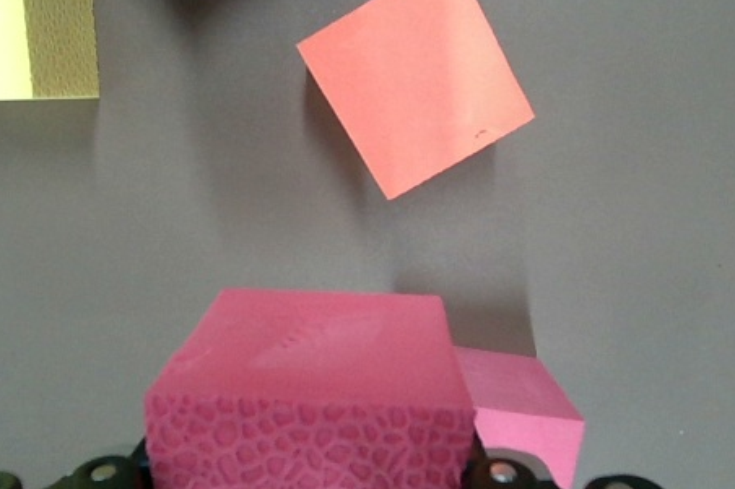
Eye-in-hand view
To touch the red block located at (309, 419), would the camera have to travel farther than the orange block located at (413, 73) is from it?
no
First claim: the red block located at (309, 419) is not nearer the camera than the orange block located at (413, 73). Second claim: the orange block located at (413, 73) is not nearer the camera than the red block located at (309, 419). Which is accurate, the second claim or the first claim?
the second claim
